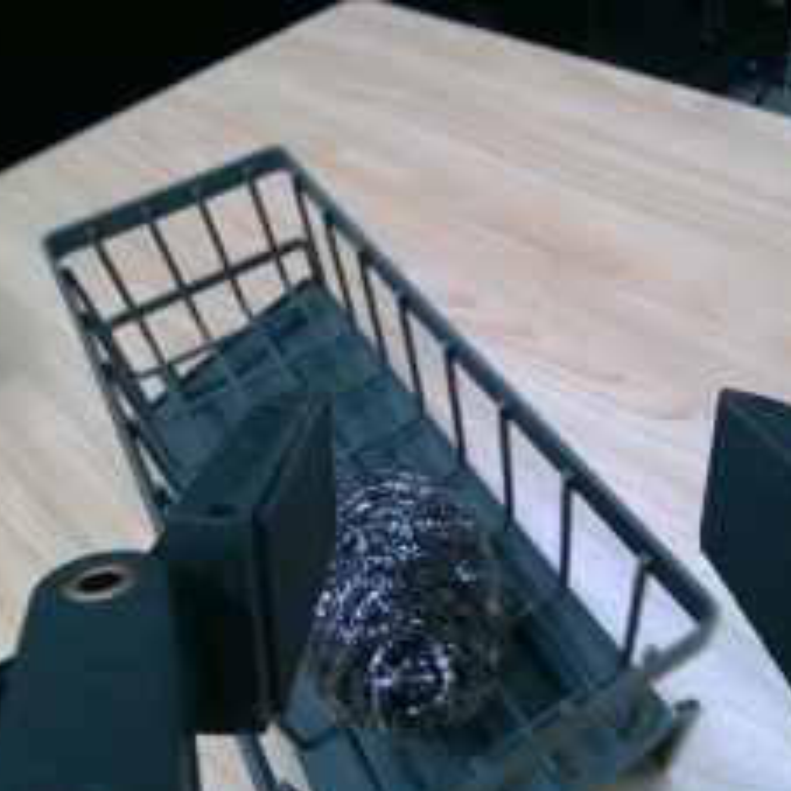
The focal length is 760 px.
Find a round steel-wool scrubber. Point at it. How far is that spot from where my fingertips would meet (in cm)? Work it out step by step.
Where the fingertips would meet: pixel (520, 464), depth ≈ 11.2 cm
Round steel-wool scrubber: pixel (407, 638), depth ≈ 16.0 cm
Ahead = object depth - fingertip depth = 16.0 - 11.2 = 4.8 cm
Right of the fingertips ≈ -2.0 cm
Down from the fingertips ≈ 4.0 cm
Distance = √(ahead² + right² + down²) = √(4.8² + (-2.0)² + 4.0²) = 6.6 cm
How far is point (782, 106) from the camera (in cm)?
163.5
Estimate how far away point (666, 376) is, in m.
0.32
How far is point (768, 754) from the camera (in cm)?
22.2
